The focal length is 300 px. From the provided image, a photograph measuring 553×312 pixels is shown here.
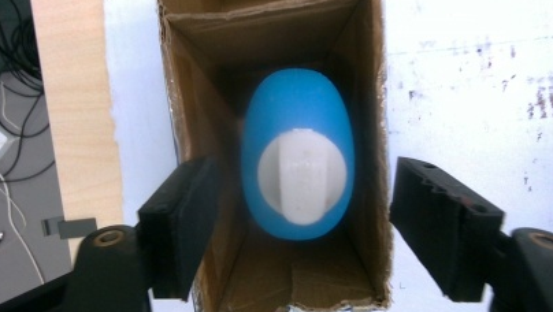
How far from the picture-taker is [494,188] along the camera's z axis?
298 millimetres

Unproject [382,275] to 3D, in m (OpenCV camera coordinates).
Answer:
(0.051, 0.058, 0.143)

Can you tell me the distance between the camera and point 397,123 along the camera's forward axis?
0.297 metres

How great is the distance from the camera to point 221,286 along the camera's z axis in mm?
179

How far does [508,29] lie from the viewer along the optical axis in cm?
28.6

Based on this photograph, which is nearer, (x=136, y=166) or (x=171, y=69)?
(x=171, y=69)

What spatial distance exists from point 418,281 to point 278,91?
27.7 cm

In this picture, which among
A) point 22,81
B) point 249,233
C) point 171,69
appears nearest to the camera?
point 171,69

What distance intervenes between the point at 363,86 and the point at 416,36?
18.4 cm

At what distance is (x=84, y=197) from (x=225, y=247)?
0.765 feet

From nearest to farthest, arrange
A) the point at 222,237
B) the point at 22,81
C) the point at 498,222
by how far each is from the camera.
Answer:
the point at 498,222
the point at 222,237
the point at 22,81

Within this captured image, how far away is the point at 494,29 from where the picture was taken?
0.939 feet

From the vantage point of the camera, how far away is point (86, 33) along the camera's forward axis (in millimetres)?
320

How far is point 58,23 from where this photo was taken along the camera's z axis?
0.322m

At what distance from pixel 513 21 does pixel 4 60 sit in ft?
4.367

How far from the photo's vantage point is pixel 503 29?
28.6 cm

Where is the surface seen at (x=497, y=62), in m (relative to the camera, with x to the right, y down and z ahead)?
(0.216, -0.092, 0.288)

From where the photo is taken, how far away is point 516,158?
0.968ft

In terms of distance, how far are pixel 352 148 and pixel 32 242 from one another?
1.329 metres

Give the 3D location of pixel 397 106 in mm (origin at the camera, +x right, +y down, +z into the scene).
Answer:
(120, -50, 296)

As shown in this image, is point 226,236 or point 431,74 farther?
point 431,74

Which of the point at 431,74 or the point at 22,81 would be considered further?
the point at 22,81

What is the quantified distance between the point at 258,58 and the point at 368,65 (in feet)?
0.352
